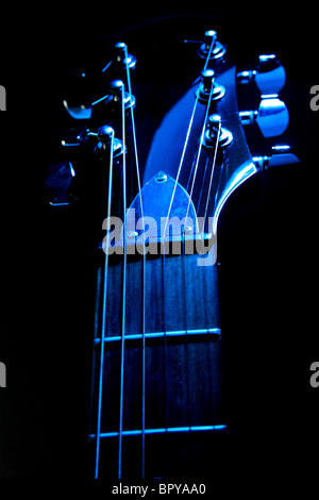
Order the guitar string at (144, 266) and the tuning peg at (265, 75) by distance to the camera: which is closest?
the guitar string
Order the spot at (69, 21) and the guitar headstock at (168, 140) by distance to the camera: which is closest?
the guitar headstock at (168, 140)
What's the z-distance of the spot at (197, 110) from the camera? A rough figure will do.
32 cm
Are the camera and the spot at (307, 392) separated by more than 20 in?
no
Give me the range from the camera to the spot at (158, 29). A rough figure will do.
35 cm
